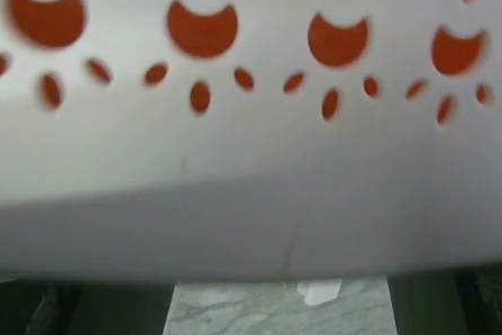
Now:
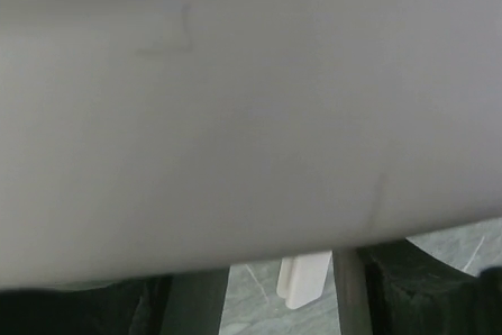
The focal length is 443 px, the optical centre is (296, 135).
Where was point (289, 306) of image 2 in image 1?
[307, 303]
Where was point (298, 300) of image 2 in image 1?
[315, 299]
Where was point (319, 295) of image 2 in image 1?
[334, 297]
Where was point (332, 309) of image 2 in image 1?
[347, 313]
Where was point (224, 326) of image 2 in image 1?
[244, 316]
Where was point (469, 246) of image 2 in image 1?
hidden
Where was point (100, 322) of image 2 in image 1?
on the gripper
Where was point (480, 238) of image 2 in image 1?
hidden
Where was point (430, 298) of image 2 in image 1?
on the gripper
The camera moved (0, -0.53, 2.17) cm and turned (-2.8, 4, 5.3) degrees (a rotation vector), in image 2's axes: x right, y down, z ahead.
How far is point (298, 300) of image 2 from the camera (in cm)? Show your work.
Match in image 1: (315, 299)
Lens distortion: small
Without the rotation = (315, 299) rotated by (2.8, -4, -5.3) degrees = (298, 274)
Shift in y = 274 - 300 = -26 px
Pixels from centre = 274 - 135 = 139 px
Depth = (focal length * move down - pixels from centre * move ahead) / shift = (443 * (-0.53) - 139 * 2.17) / (-26) = (-234.79 - 301.63) / (-26) = -536.42 / (-26) = 20.6 cm
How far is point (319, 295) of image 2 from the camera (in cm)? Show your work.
Match in image 1: (334, 297)
Lens distortion: small
Without the rotation = (334, 297) rotated by (2.8, -4, -5.3) degrees = (316, 270)
Shift in y = 270 - 295 = -25 px
Pixels from centre = 270 - 135 = 135 px
Depth = (focal length * move down - pixels from centre * move ahead) / shift = (443 * (-0.53) - 135 * 2.17) / (-25) = (-234.79 - 292.95) / (-25) = -527.74 / (-25) = 21.1 cm
